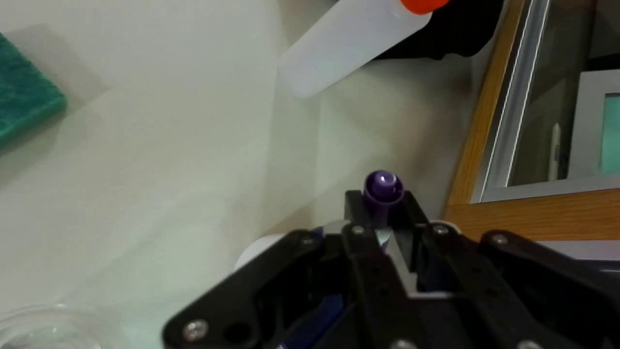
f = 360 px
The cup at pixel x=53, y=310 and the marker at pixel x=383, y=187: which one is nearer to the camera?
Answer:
The marker.
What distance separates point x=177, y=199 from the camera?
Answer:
About 290 millimeters.
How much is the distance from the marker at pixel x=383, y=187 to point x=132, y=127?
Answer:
About 220 millimeters.
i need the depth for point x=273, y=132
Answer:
About 349 millimeters.
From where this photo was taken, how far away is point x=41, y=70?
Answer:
About 255 millimeters.
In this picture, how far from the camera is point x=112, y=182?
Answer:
About 267 millimeters.
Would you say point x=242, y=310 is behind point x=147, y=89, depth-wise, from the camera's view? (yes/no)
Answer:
No.
